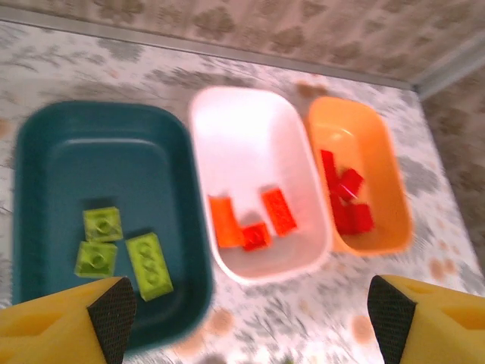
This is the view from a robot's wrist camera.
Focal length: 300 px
- Scanning the photo from left to right, which object comes up first: the orange lego at pixel x=280, y=215 or the light green lego at pixel x=154, y=280?
- The light green lego.
- Suppose a robot drags the light green lego at pixel x=154, y=280 a little to the right. Relative to the image, is that away from the centre or toward the centre?
- Toward the centre.
